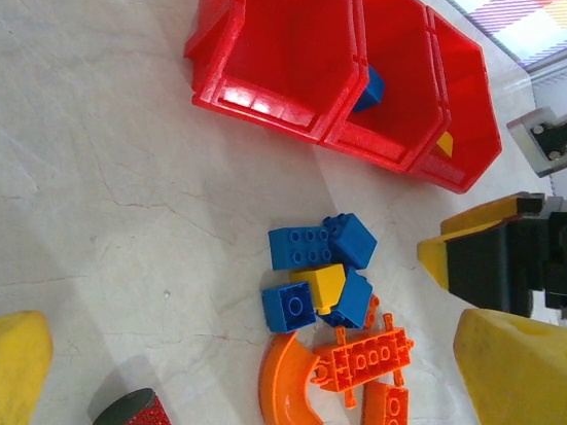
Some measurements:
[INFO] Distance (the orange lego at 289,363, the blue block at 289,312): 37 mm.
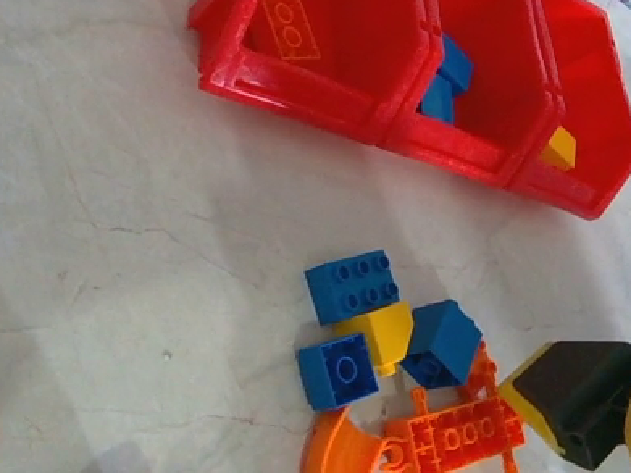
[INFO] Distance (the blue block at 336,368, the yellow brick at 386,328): 37 mm.
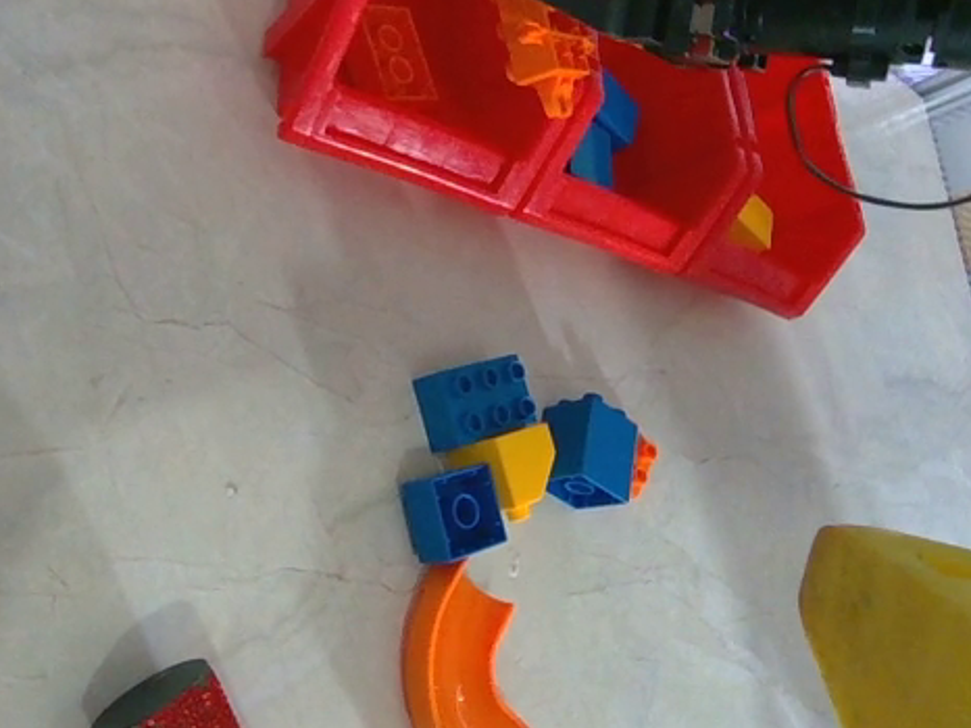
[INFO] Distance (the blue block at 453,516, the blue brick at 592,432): 84 mm.
